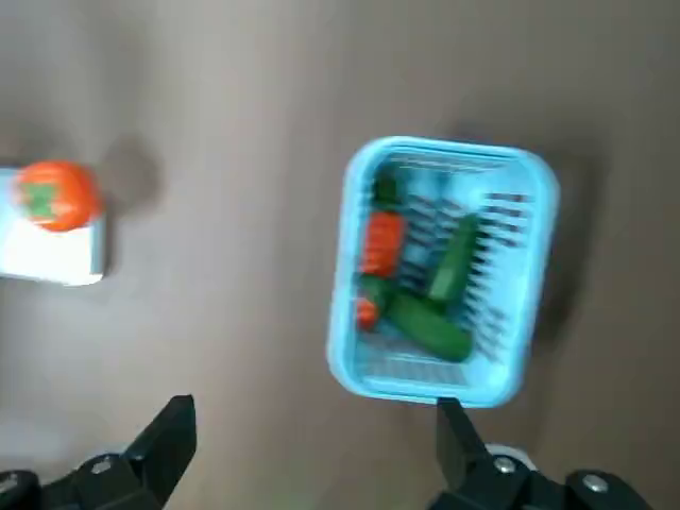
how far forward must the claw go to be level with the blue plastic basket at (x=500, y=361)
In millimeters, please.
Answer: 284
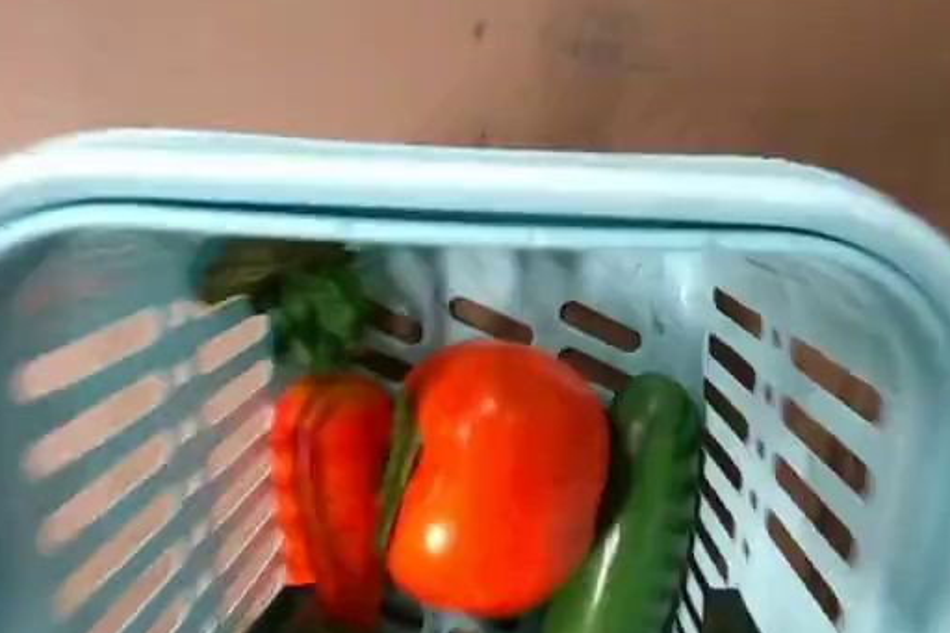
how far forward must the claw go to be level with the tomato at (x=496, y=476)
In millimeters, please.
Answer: 46
